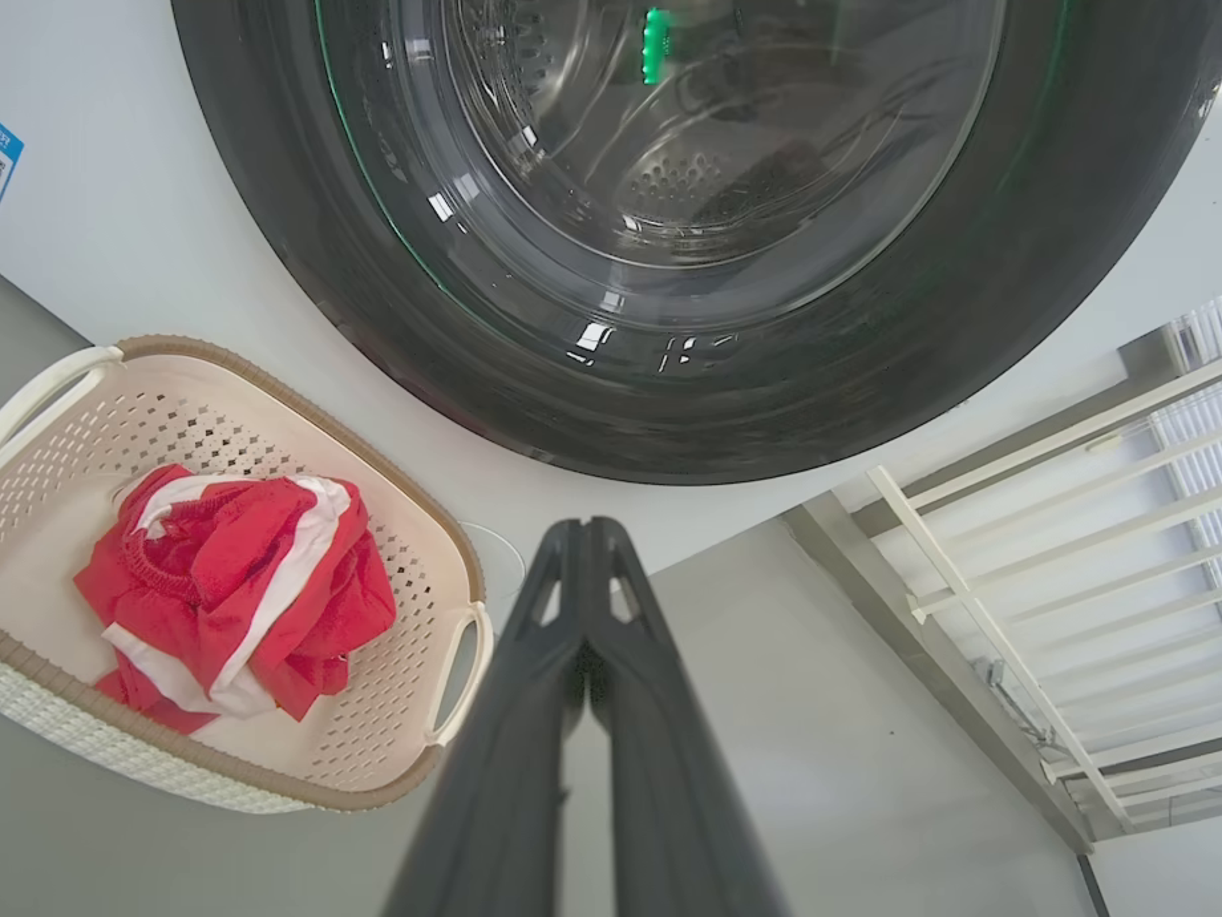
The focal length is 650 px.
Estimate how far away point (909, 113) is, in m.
0.338
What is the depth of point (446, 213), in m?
0.380
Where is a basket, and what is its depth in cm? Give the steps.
Location: (165, 400)
Edges: (105, 766), (321, 410)
Size in pixels = √((321 − 105)² + (766 − 410)²) = 416 px
True size ≈ 24.7 cm
Depth = focal length × true size ÷ size in pixels = 650 × 24.7 ÷ 416 = 38.6 cm
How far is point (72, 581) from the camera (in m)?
0.412
